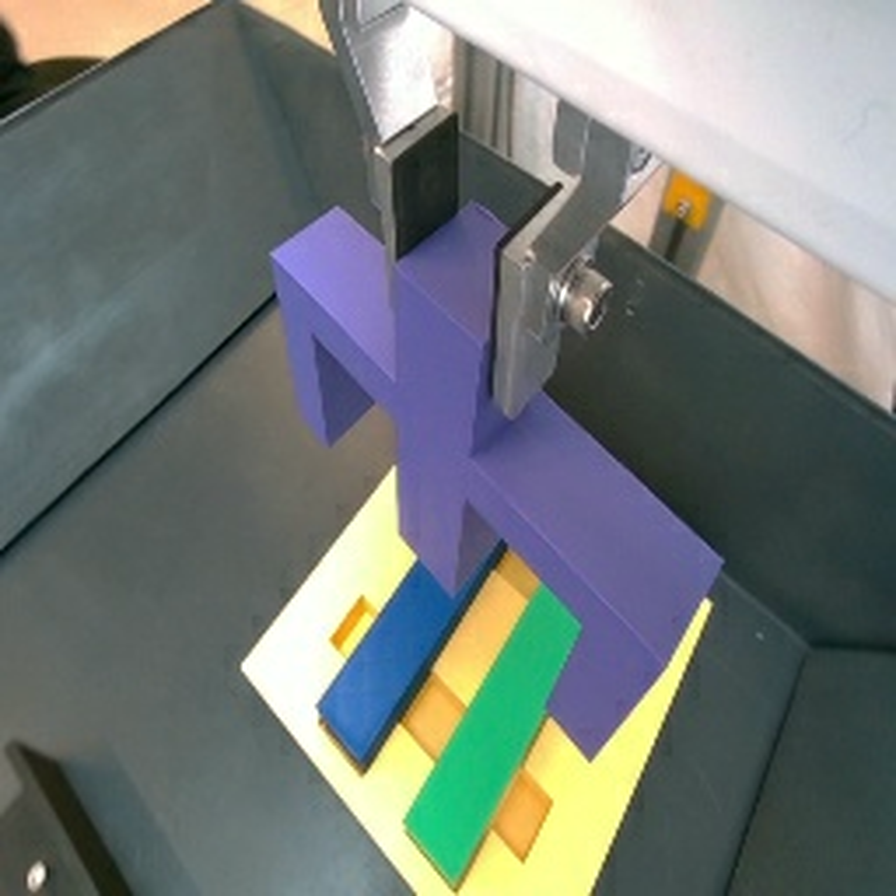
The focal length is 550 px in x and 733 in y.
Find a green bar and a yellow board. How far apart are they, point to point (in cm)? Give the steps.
Green bar: at (456, 806), depth ≈ 29.9 cm
Yellow board: at (554, 827), depth ≈ 31.9 cm
Gap in the image plane ≈ 6.1 cm
Depth gap = 31.9 - 29.9 = 2.0 cm
Straight-line distance = √(gap in the image plane² + depth gap²) = √(6.1² + 2.0²) = 6.4 cm
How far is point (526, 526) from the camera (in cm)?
14.3
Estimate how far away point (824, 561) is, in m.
0.388
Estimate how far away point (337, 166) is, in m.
0.552
